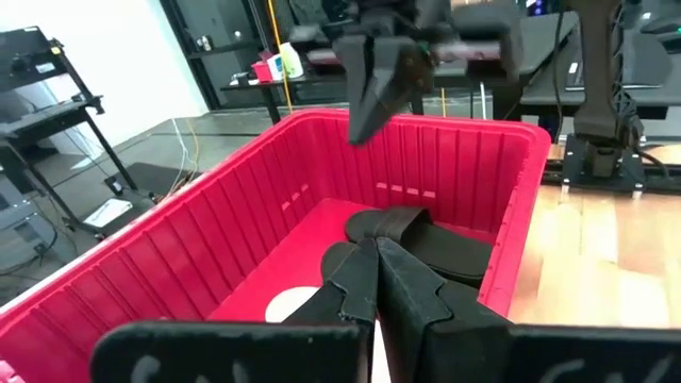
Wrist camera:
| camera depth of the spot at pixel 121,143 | 441 cm |
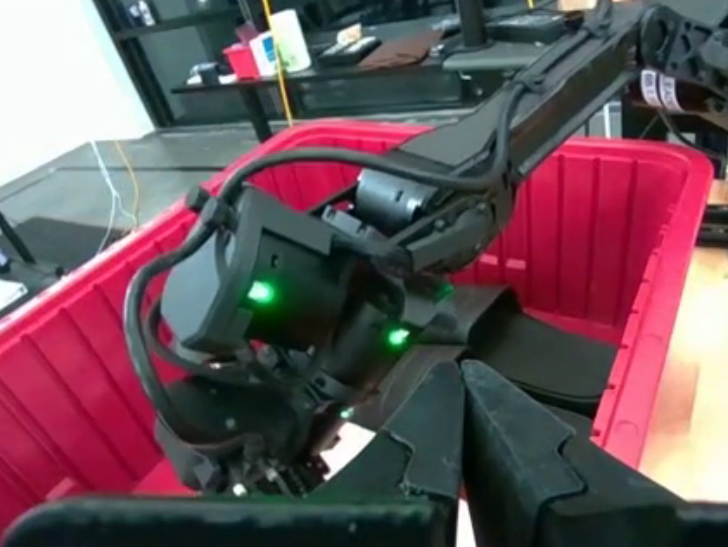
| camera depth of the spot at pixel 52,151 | 475 cm |
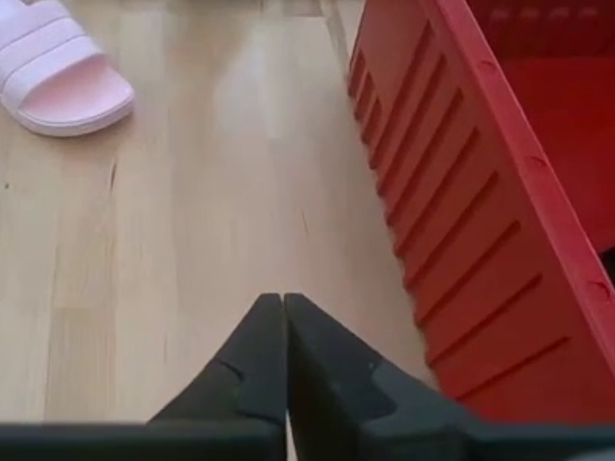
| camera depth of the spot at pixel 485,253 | 31 cm |
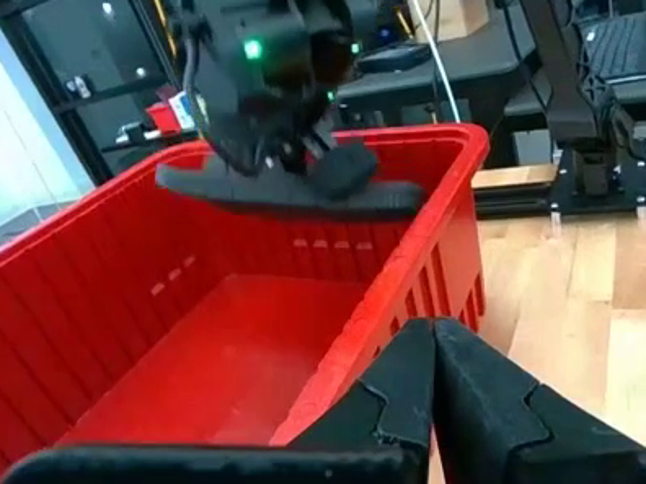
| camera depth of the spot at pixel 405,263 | 35 cm |
